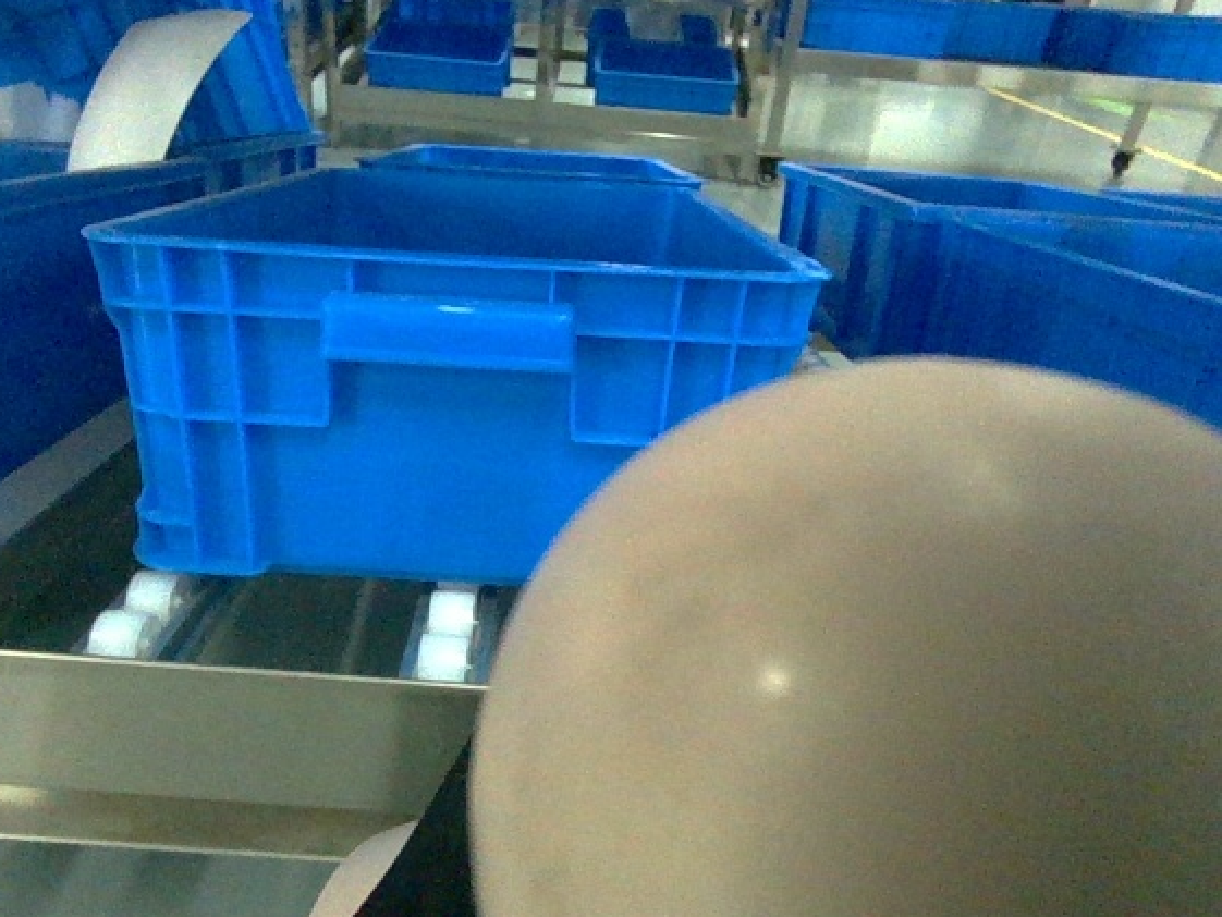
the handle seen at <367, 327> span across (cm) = 2.6
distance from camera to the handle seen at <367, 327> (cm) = 35.3
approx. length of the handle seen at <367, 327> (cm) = 10.2
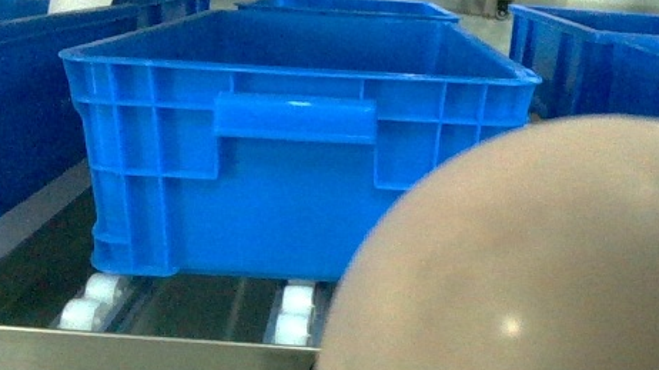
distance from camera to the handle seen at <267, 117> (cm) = 35.7
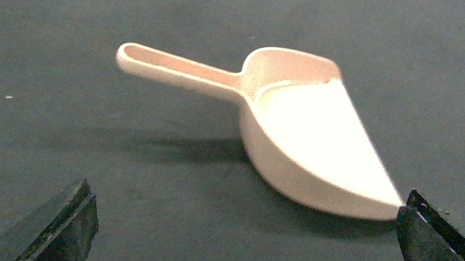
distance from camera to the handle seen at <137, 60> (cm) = 32.7
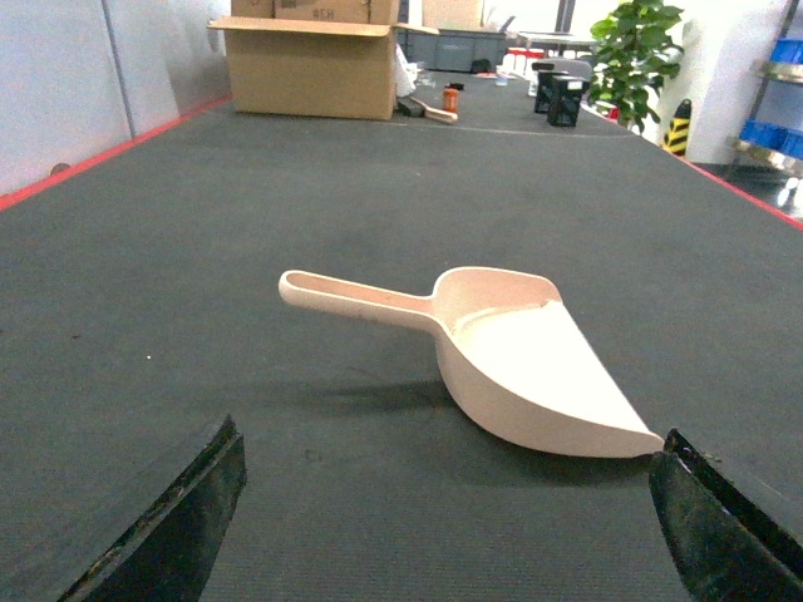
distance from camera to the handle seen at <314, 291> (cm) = 36.5
